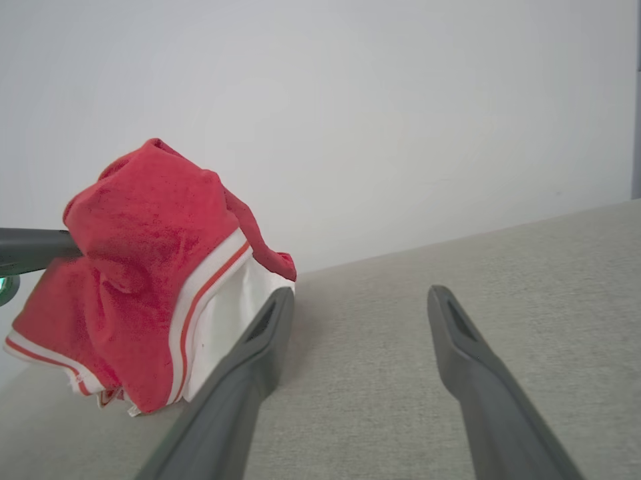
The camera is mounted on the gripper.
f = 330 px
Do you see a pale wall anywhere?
Yes.

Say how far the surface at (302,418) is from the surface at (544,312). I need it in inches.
Around 7.2 inches.

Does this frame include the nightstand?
No.

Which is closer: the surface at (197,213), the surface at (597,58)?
The surface at (197,213).

